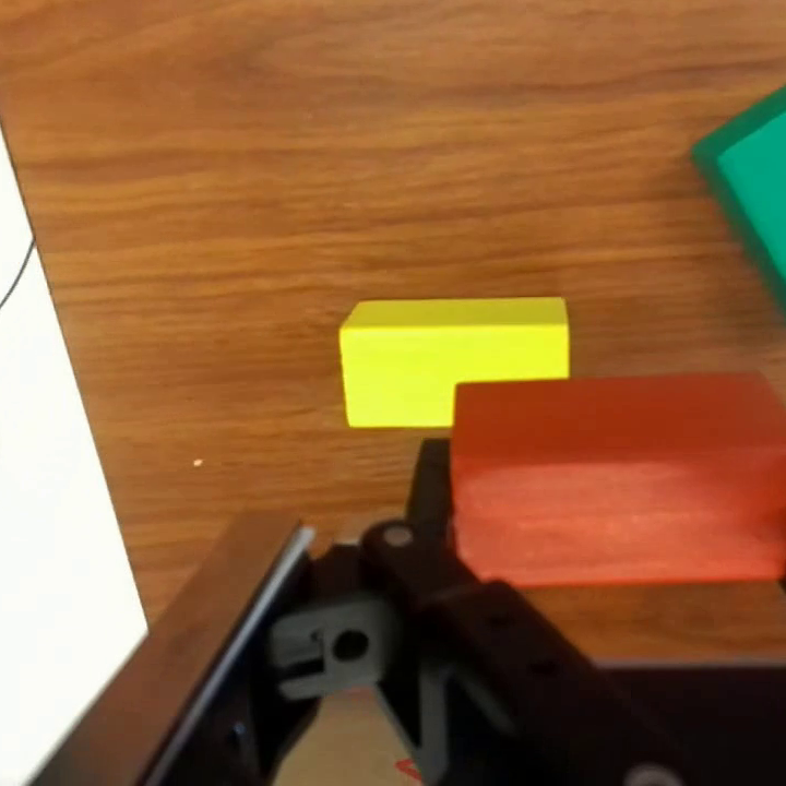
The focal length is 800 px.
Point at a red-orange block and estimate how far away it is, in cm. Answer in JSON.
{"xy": [627, 478], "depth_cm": 13.6}
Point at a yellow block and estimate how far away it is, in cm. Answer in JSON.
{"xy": [423, 345], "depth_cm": 20.6}
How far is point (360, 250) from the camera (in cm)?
23.0
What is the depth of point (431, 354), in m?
0.206
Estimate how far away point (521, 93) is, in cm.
21.2
